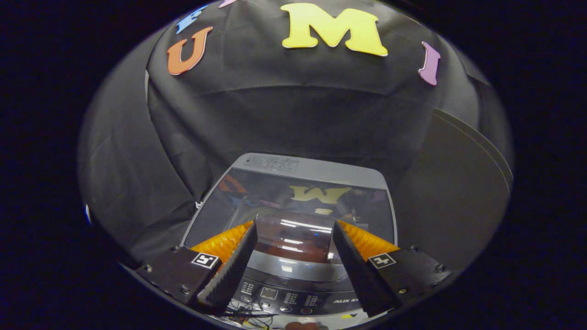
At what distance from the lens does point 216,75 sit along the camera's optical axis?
0.407m

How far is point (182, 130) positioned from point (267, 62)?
606 millimetres

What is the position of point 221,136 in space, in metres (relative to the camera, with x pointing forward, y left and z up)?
(0.625, 0.366, 0.167)

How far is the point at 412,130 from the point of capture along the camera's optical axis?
0.487m

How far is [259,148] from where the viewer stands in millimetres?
656

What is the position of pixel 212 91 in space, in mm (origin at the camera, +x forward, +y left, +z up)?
(460, 359, 362)

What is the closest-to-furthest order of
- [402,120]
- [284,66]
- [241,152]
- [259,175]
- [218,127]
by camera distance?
[259,175] < [284,66] < [402,120] < [218,127] < [241,152]

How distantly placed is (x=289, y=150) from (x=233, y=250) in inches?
22.90

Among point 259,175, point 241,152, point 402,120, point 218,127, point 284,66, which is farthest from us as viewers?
point 241,152

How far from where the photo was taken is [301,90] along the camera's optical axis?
44.6 centimetres

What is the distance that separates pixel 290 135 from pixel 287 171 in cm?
33.4

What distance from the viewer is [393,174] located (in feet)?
2.234

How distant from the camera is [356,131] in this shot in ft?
1.773

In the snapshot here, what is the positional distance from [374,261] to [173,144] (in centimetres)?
99.3

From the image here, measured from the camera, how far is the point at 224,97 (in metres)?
0.483

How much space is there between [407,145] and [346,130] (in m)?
0.333

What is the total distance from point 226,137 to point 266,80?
35.4 cm

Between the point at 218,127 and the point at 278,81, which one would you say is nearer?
the point at 278,81

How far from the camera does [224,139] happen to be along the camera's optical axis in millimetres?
634

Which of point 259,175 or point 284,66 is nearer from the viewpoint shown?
point 259,175

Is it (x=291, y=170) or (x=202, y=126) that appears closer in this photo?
(x=291, y=170)

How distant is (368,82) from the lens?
0.386 meters

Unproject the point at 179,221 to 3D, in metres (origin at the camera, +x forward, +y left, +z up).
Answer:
(0.811, 0.947, -0.506)
